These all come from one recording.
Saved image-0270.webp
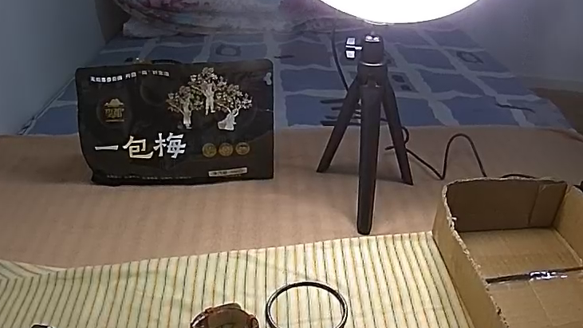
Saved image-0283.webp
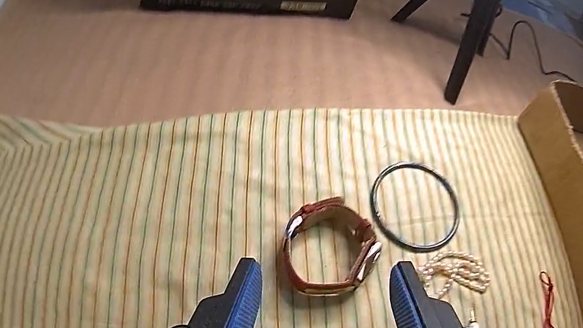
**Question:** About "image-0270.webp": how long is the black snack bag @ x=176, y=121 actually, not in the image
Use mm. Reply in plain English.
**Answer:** Roughly 234 millimetres at its longest.

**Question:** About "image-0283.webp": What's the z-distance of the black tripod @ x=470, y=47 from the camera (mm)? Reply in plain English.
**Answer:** Its depth is about 296 millimetres.

